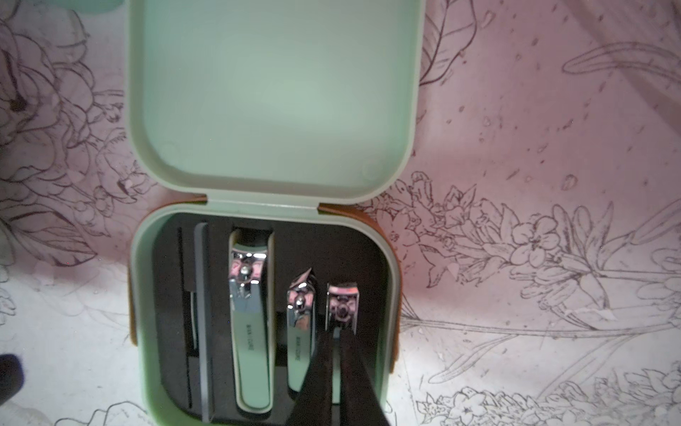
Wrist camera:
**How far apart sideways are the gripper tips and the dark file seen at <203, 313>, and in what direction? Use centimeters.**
Left by 6cm

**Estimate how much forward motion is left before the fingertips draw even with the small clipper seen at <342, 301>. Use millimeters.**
Around 10mm

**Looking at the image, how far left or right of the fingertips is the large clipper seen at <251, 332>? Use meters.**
Left by 0.04m

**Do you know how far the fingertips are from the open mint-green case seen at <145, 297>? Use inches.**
Around 3in

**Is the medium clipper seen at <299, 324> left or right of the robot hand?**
Left

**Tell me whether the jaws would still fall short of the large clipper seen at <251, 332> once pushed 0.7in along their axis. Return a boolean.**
False

